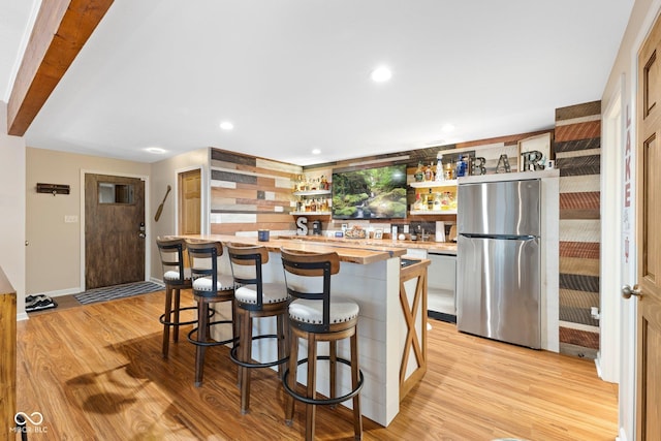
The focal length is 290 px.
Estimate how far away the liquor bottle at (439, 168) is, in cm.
410.9
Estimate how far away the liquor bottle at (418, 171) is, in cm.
437.9
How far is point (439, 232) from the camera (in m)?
4.25
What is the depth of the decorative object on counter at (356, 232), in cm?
491.6
